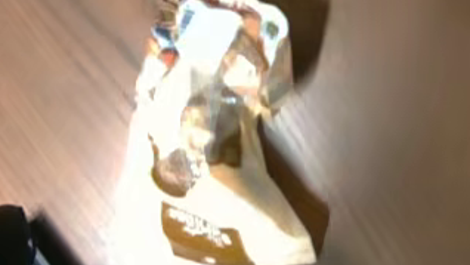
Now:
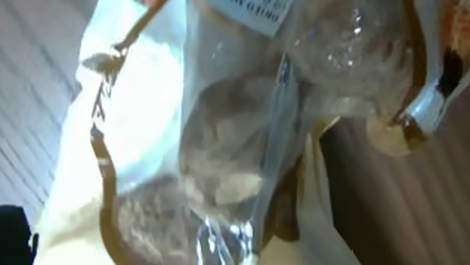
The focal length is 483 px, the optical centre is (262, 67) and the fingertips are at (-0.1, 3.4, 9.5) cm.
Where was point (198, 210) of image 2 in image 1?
[187, 153]
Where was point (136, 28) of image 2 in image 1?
[159, 74]
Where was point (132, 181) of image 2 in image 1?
[166, 153]
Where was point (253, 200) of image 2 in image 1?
[209, 145]
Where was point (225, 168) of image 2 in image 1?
[196, 130]
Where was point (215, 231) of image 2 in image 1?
[193, 161]
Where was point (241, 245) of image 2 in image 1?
[203, 164]
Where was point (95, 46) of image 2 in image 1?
[144, 85]
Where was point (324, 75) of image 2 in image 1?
[234, 86]
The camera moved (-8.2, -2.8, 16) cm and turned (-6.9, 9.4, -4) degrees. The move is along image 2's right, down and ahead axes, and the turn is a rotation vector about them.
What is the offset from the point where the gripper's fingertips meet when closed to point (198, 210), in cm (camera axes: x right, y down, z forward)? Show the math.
In image 1: (187, 153)
Lens distortion: small
Corrected for the turn = (187, 153) rotated by (6.9, -9.4, 4) degrees = (101, 88)
Parallax in y = 88 - 210 = -122 px
Pixels from centre = 88 - 67 = 21 px
Depth = (focal length · move down - pixels from centre · move ahead) / parallax = (483 · (-2.8) - 21 · 16) / (-122) = (-1352.4 - 336) / (-122) = -1688.4 / (-122) = 13.8 cm
Right of the camera = (x - centre x) · depth / focal length = (198 - 262) · 13.8 / 483 = -1.8 cm
Down from the camera = (y - centre y) · depth / focal length = (210 - 67) · 13.8 / 483 = 4.1 cm
From the fingertips = (right, down, depth) - fingertips = (-1.8, 4.1, 13.8) - (-0.1, 3.4, 9.5) = (-1.7, 0.7, 4.3) cm
If I closed now, would that point be between the fingertips? no
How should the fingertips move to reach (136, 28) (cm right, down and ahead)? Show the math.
In image 1: (159, 74)
Lens distortion: small
Corrected for the turn = (159, 74) rotated by (6.9, -9.4, 4) degrees = (73, 4)
Parallax in x = 73 - 136 = -63 px
Pixels from centre = 73 - 262 = -189 px
Depth = (focal length · move right - pixels from centre · move ahead) / parallax = (483 · (-8.2) - (-189) · 16) / (-63) = (-3960.6 - (-3024)) / (-63) = -936.6 / (-63) = 14.9 cm
Right of the camera = (x - centre x) · depth / focal length = (136 - 262) · 14.9 / 483 = -3.9 cm
Down from the camera = (y - centre y) · depth / focal length = (28 - 67) · 14.9 / 483 = -1.2 cm
From the fingertips = (right, down, depth) - fingertips = (-3.9, -1.2, 14.9) - (-0.1, 3.4, 9.5) = (-3.8, -4.6, 5.4) cm
If I closed now, would that point be between the fingertips? no
